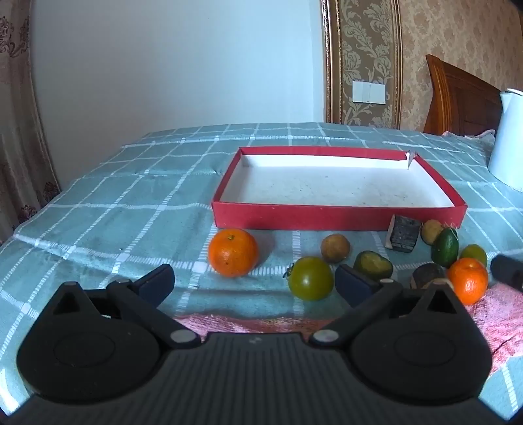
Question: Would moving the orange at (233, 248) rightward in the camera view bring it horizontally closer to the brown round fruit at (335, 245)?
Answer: yes

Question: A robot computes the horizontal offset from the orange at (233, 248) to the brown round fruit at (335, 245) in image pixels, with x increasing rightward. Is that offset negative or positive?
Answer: positive

